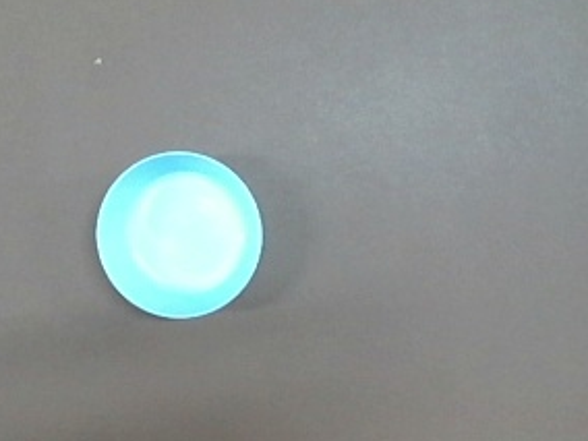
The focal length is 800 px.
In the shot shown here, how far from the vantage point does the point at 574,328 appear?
0.606m

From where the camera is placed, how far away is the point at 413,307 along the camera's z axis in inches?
23.92

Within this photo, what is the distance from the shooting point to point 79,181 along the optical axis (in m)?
0.607

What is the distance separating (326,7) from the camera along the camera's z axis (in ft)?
1.980

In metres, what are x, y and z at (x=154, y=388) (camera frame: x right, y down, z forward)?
(-0.109, 0.130, 0.609)

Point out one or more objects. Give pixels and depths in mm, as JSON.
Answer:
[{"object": "sky-blue bowl", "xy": [179, 234], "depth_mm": 598}]

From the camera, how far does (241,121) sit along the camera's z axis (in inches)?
23.85

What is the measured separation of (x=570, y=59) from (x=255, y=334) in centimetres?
30.5

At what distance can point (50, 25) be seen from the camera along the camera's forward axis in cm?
60.5

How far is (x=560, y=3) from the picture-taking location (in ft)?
1.977

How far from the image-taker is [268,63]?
1.984 ft

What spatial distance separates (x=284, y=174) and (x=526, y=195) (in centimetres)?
18.0

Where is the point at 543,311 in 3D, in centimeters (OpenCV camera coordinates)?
(18.7, 7.0, 60.7)

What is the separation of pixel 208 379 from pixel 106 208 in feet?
0.497
